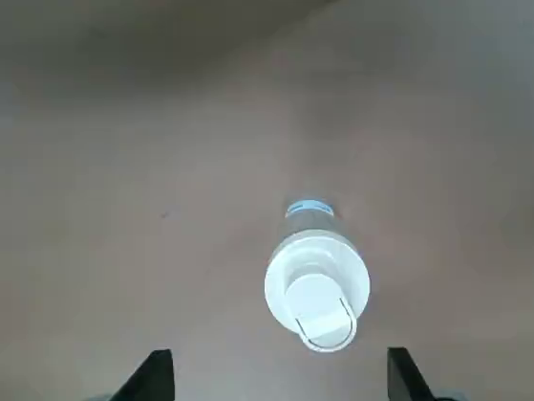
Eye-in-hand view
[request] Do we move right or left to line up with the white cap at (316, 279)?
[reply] I'd say right.
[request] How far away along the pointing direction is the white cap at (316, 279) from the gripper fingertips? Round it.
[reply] Roughly 2 cm.
